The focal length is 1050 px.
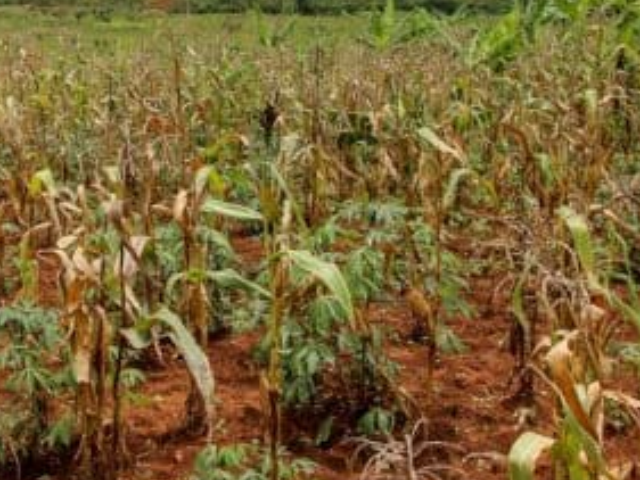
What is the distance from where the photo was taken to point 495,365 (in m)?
4.63

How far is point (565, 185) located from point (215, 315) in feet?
5.08

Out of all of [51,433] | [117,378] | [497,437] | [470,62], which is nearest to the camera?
[117,378]

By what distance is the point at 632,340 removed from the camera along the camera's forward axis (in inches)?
185

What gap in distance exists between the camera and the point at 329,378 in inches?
155

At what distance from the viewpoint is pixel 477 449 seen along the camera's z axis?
383 centimetres

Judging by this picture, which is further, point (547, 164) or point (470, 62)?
point (470, 62)

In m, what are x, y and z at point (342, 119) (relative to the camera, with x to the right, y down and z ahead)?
(0.10, -0.70, 6.16)

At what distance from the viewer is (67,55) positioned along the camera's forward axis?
8.22 meters

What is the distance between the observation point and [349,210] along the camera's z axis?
471 centimetres

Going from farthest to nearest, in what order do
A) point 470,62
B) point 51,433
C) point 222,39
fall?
point 222,39, point 470,62, point 51,433

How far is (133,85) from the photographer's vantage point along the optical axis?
22.6 feet

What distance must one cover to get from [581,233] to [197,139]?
15.2 feet

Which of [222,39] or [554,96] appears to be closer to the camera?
[554,96]

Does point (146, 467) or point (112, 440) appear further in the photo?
point (146, 467)

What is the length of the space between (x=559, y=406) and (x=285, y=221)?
2.62ft

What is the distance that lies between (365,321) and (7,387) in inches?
50.6

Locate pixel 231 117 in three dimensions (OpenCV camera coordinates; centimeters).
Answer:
(-64, -87, 745)

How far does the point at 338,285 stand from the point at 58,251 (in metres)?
0.68

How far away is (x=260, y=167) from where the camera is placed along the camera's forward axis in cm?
553

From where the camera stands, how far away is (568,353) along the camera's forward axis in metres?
2.23

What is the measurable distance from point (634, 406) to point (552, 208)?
7.00 ft

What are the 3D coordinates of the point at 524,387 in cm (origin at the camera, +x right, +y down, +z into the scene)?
(71, 52, 426)
